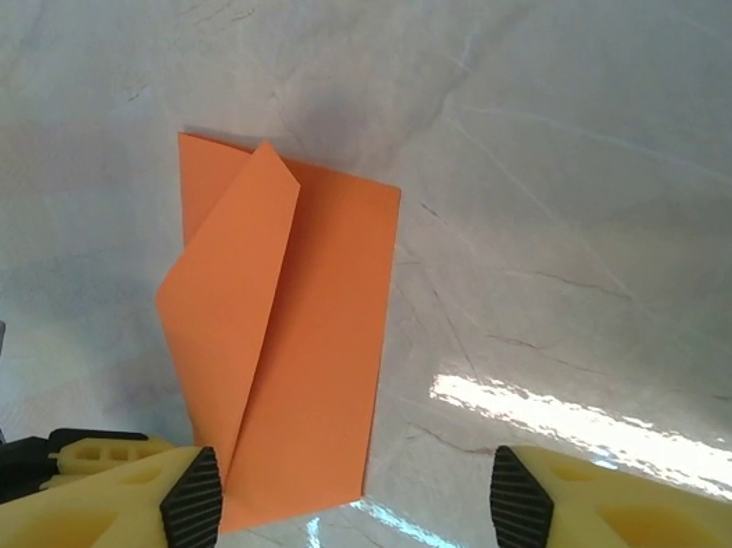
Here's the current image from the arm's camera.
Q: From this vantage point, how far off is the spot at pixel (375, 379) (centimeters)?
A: Roughly 15.6 cm.
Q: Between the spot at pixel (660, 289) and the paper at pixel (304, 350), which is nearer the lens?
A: The spot at pixel (660, 289).
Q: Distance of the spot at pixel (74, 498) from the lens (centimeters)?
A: I'd estimate 7.0 cm.
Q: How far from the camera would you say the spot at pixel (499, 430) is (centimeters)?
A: Around 13.3 cm.
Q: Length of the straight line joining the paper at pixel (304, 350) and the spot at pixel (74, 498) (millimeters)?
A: Estimated: 105 mm.
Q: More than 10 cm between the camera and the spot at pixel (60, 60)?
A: Yes
